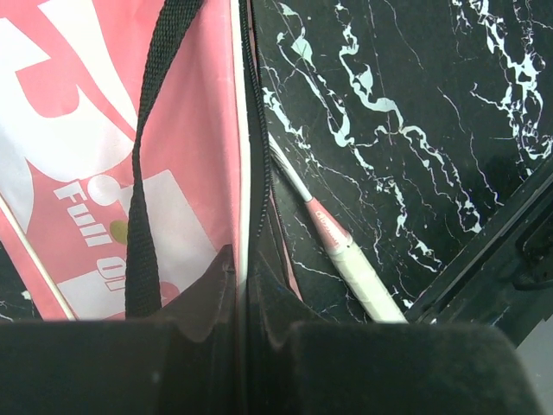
depth of the surface at (251, 252): 4.5 inches
the surface at (141, 47) to the surface at (251, 252) straight line: 6.9 inches
the surface at (536, 272) distance to camera: 17.0 inches
lens-to-surface at (512, 128) distance: 15.3 inches
the surface at (536, 272)–the surface at (365, 279) distance: 9.1 inches
distance from the surface at (512, 128) to the surface at (482, 36): 3.8 inches
measured depth of the surface at (141, 47): 8.9 inches
sensor-to-surface at (45, 298) distance: 9.5 inches
